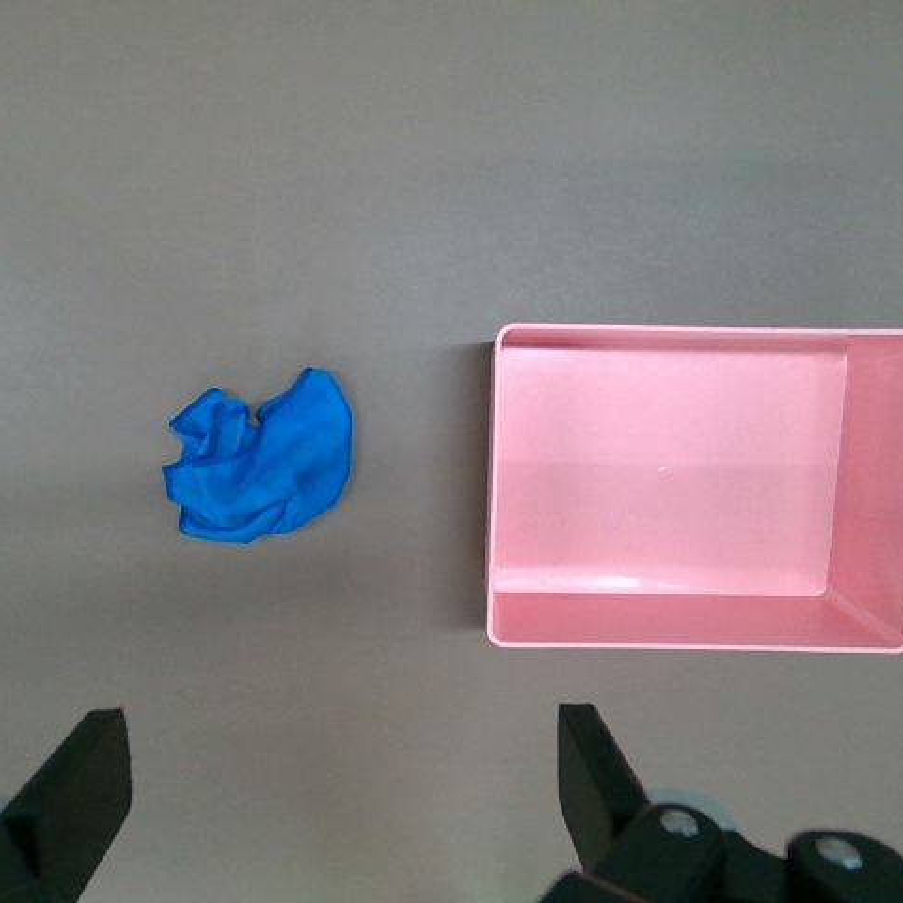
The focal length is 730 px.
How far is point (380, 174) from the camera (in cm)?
59.9
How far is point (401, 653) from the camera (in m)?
0.66
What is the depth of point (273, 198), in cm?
60.4
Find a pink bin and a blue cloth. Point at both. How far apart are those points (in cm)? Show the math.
Pink bin: at (708, 488), depth ≈ 62.6 cm
Blue cloth: at (247, 480), depth ≈ 60.6 cm
Difference across the image ≈ 39.3 cm
Depth difference = 62.6 - 60.6 = 2.0 cm
Total distance = √(difference across the image² + depth difference²) = √(39.3² + 2.0²) = 39.4 cm
